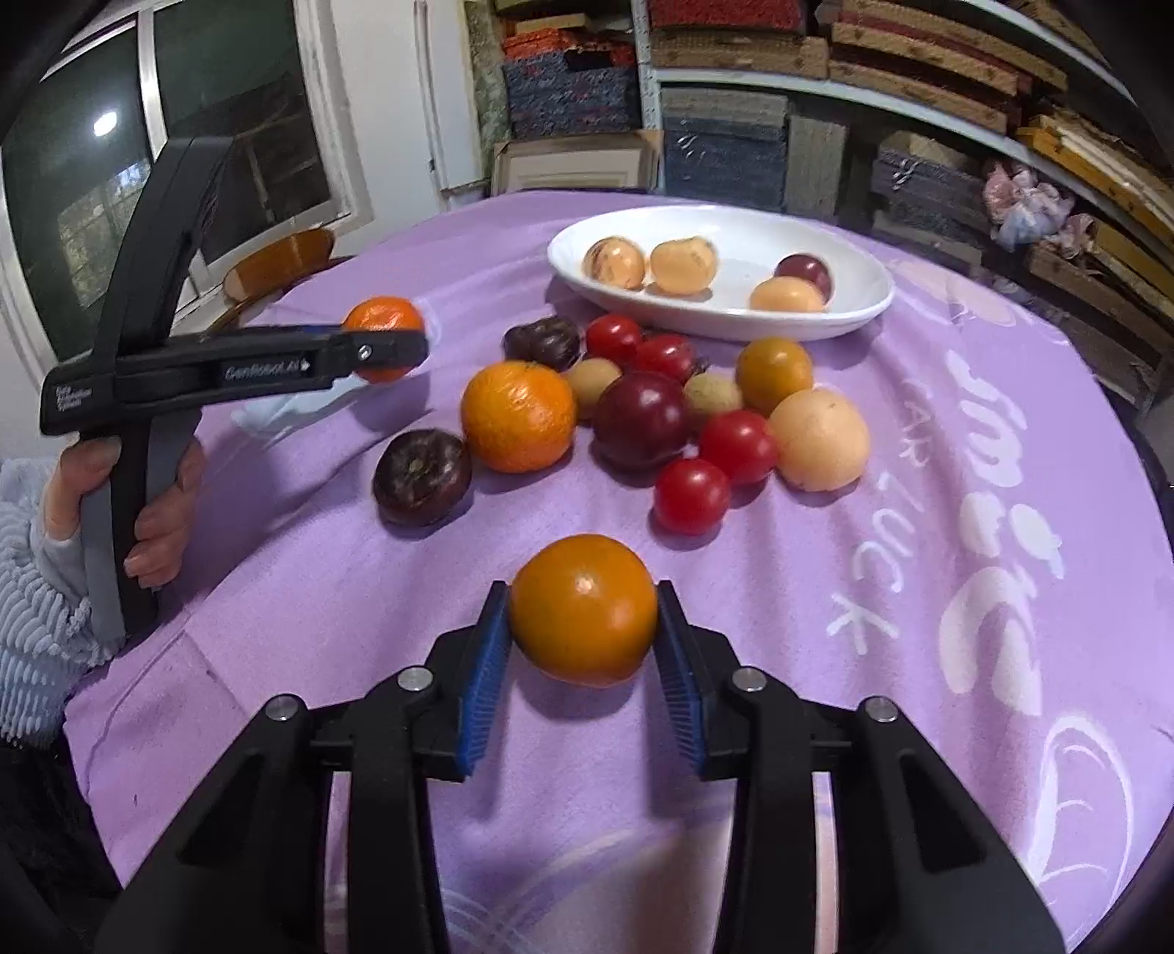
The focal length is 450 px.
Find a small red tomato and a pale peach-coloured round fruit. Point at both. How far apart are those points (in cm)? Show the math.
Small red tomato: pixel (690, 494), depth ≈ 15.0 cm
Pale peach-coloured round fruit: pixel (821, 432), depth ≈ 15.6 cm
Offset in the image plane ≈ 6.1 cm
Depth offset = 15.6 - 15.0 = 0.6 cm
Distance = √(offset in the image plane² + depth offset²) = √(6.1² + 0.6²) = 6.1 cm
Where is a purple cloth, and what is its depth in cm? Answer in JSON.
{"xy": [902, 571], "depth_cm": 13.7}
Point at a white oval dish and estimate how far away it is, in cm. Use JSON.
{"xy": [752, 240], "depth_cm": 35.6}
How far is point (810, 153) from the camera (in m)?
0.926
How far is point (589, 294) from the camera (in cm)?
25.3
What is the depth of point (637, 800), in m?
0.102
